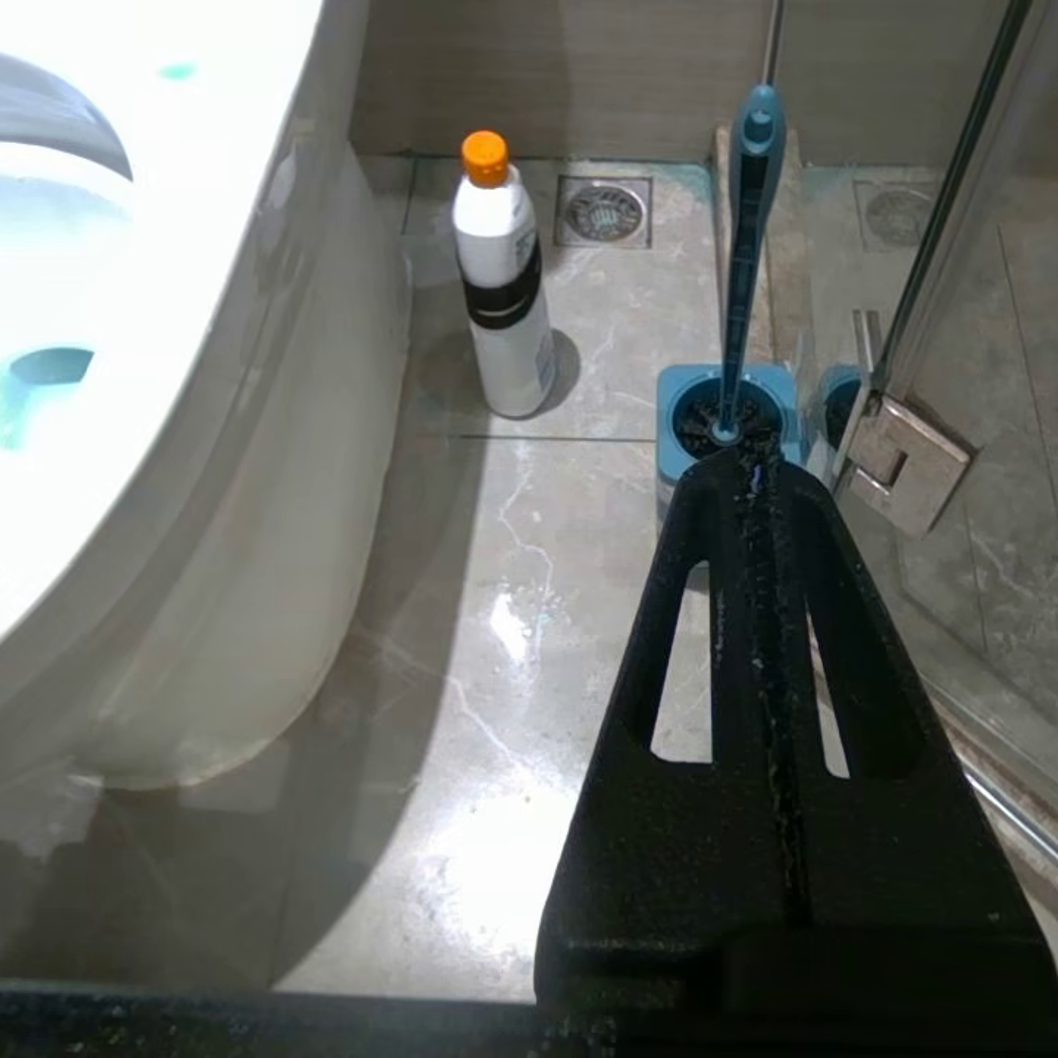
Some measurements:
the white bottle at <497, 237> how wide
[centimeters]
5.6 centimetres
